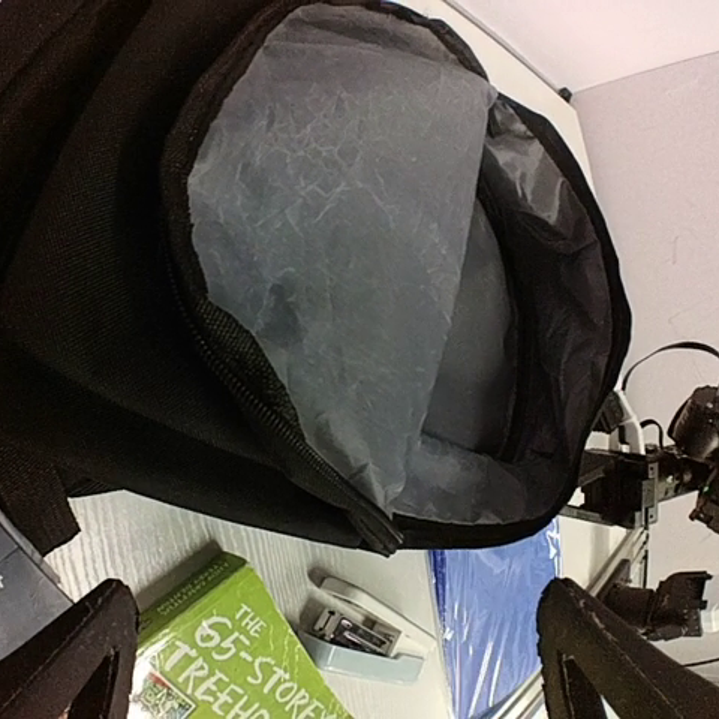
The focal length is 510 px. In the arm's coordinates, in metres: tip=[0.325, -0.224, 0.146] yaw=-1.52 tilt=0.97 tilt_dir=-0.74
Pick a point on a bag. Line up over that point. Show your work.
Bag: at (241, 261)
Where the gripper would land: (101, 514)
Error right in the image ≈ 0.009 m
Error up in the image ≈ 0.088 m
Image right, in the arm's axes = (cos(yaw), sin(yaw)) = (cos(-1.52), sin(-1.52)) = (0.051, -0.999)
Image up, in the arm's axes = (-sin(yaw), cos(yaw)) = (0.999, 0.051)
Move = error right × image right + error up × image up = 0.009 × (0.051, -0.999) + 0.088 × (0.999, 0.051) = (0.088, -0.005) m
Target = tip + move = (0.325, -0.224) + (0.088, -0.005) = (0.413, -0.229) m
Length of the move = √(0.088² + (-0.005)²) = 0.088 m
Lined up before the move (within 0.02 m)? 0.088 ≥ 0.02, so no
